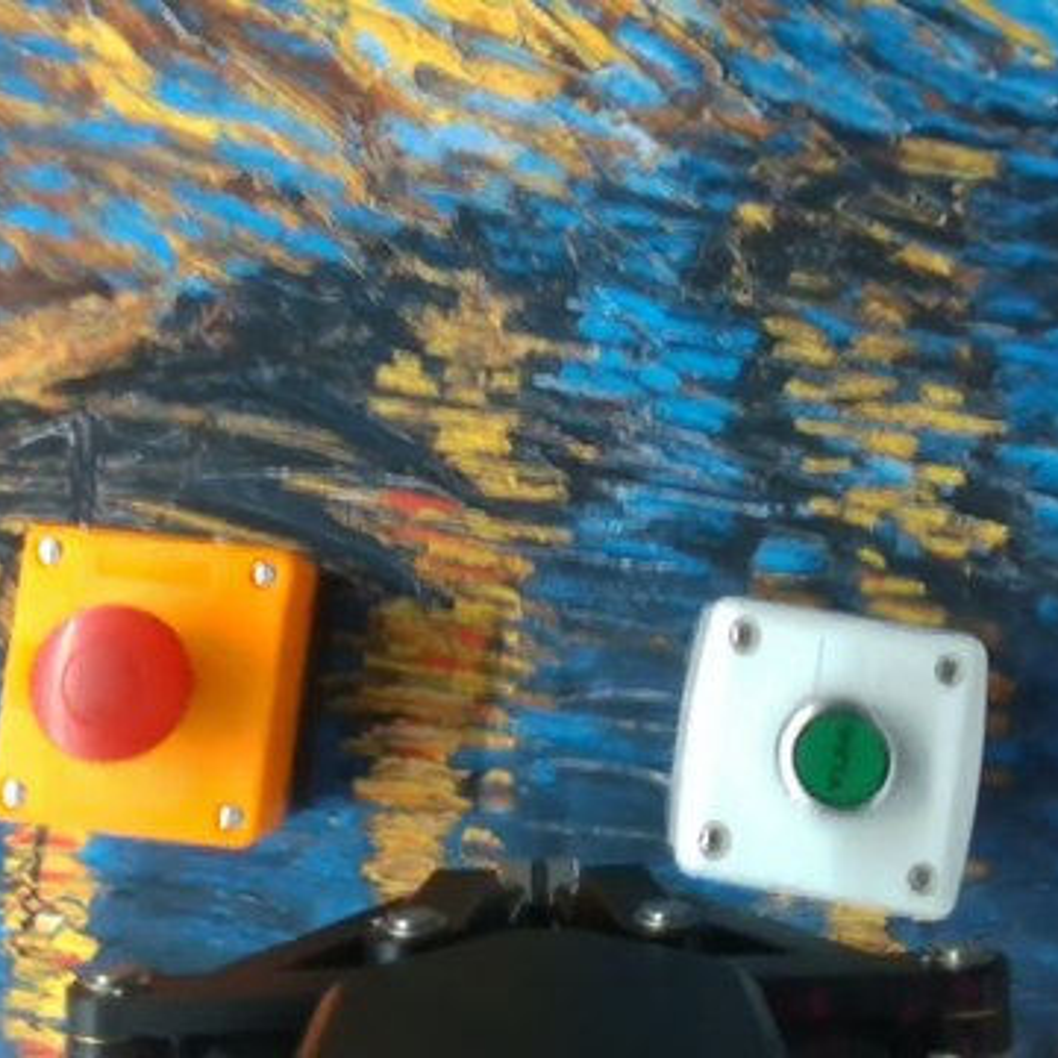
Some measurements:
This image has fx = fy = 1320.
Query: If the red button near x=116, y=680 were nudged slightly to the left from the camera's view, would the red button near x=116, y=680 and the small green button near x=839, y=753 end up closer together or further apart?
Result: Further apart
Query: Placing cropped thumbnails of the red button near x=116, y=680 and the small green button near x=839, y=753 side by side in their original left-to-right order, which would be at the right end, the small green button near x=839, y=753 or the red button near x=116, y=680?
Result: The small green button
